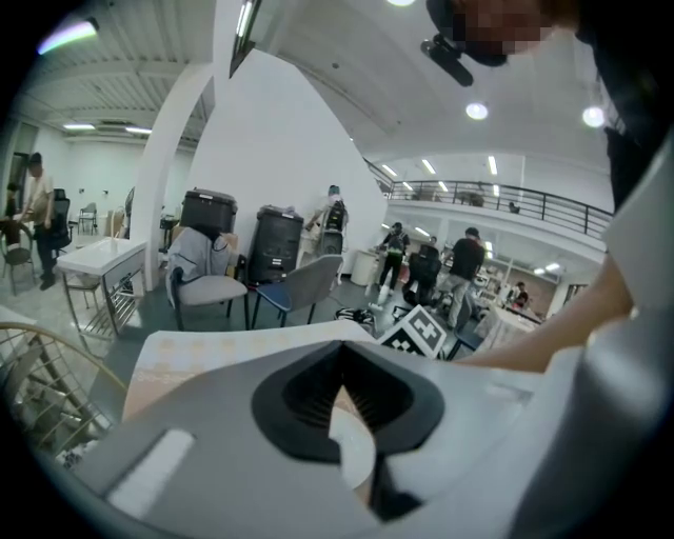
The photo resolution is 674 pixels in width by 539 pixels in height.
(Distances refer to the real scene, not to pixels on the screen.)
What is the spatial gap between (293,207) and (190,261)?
119.9cm

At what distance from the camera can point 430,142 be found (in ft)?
16.009

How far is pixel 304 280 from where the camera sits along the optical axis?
34.97 inches

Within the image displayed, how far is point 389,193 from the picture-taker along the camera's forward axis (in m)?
6.050

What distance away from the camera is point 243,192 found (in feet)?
6.434

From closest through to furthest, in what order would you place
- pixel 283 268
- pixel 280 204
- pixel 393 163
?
pixel 283 268, pixel 280 204, pixel 393 163

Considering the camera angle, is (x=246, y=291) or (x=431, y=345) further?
(x=246, y=291)

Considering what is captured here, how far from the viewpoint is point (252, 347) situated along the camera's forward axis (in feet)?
1.060

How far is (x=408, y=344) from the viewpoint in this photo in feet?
0.601

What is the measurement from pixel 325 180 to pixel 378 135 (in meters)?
5.377

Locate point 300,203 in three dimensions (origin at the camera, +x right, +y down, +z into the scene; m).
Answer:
(-0.629, -0.987, 2.525)

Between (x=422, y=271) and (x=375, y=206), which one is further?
(x=375, y=206)

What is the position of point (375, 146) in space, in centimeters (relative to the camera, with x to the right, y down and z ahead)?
(175.7, -547.9, 641.4)

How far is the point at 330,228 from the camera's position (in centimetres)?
244.8

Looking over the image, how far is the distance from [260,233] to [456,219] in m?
5.030

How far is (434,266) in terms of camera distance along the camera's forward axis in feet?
6.129

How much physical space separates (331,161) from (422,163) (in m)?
6.267
